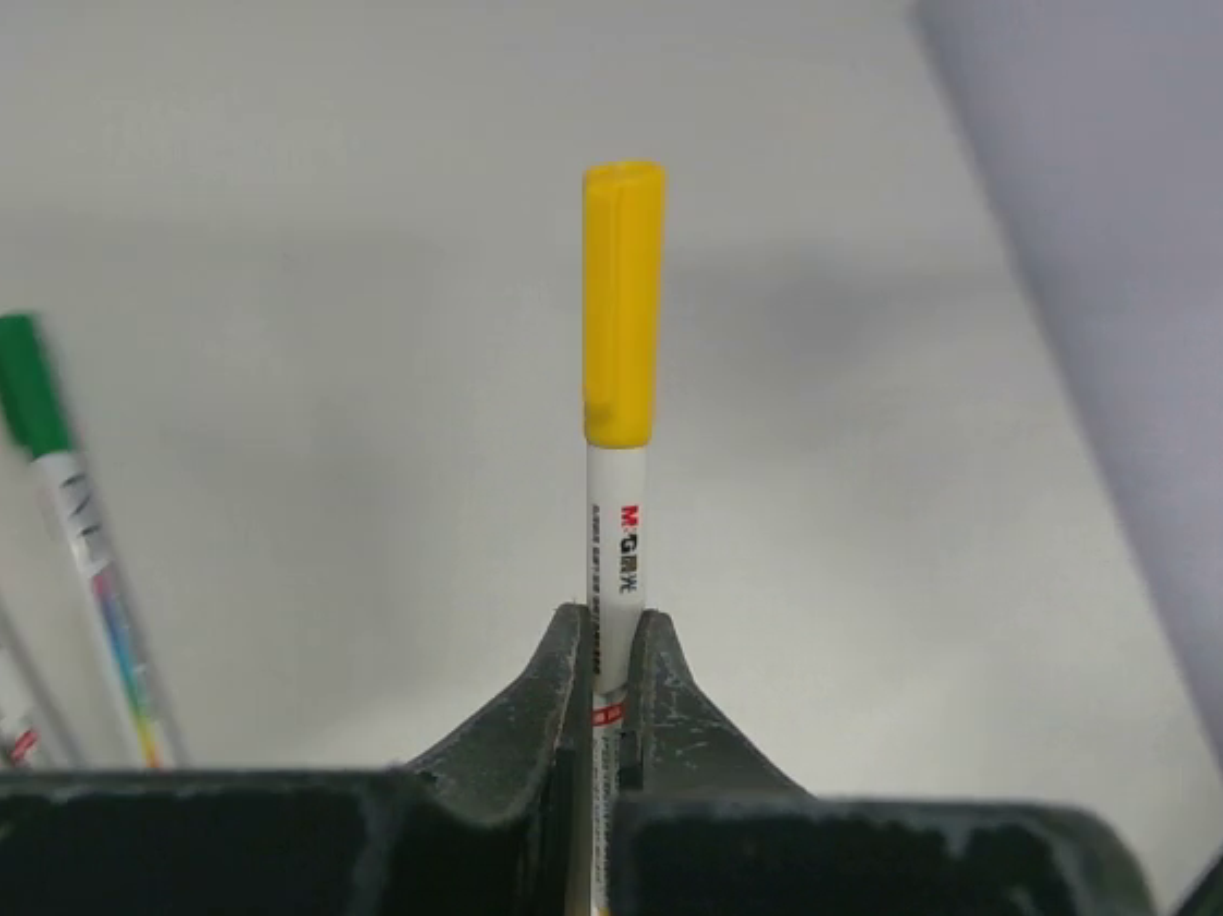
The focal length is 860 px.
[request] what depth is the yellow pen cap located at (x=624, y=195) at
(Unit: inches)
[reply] Approximately 4.5 inches.
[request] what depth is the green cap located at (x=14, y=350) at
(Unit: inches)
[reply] Approximately 9.0 inches.
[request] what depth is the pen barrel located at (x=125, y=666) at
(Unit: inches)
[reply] Approximately 8.9 inches.
